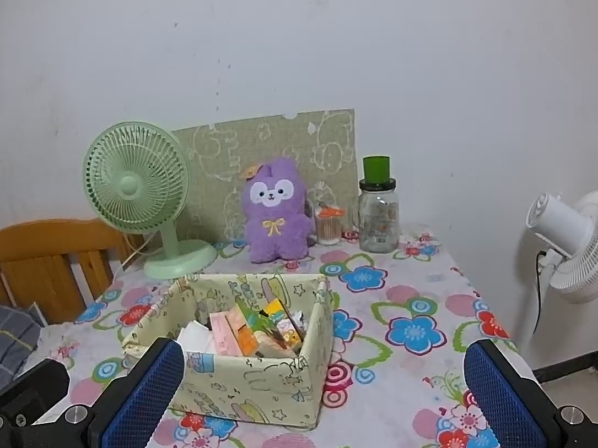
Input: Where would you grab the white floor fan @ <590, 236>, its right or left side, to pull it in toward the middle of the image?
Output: left
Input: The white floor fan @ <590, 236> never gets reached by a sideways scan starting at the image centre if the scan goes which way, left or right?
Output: left
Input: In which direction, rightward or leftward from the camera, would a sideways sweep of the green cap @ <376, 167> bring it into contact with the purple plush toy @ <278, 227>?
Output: leftward
